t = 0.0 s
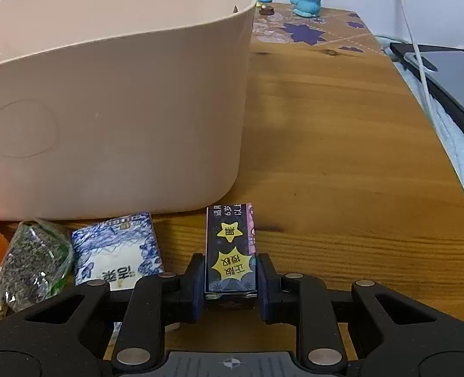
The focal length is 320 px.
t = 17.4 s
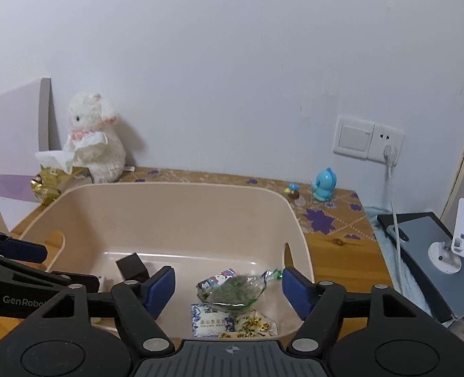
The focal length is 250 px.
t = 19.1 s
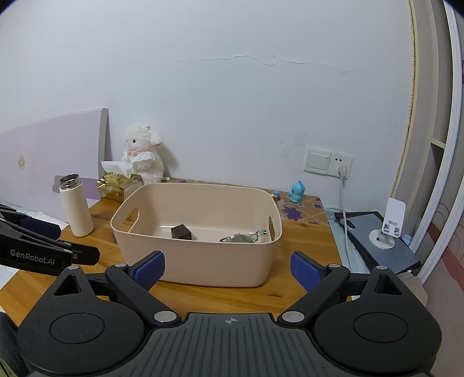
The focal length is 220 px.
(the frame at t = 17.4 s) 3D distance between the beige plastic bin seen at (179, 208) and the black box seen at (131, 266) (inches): 3.9
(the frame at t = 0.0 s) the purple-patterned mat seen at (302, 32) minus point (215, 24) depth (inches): 11.4
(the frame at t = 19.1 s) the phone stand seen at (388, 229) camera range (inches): 19.7
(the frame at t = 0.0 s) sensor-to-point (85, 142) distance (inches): 5.3
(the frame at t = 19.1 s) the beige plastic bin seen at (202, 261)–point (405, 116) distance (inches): 32.2
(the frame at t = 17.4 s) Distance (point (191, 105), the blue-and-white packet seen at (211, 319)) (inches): 18.2
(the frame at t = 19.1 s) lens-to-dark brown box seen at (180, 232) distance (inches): 18.2
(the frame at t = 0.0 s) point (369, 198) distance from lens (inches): 8.0
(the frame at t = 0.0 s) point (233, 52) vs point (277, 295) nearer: point (277, 295)
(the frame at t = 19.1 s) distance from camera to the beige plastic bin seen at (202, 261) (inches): 12.9
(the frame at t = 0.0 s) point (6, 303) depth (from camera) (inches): 5.5
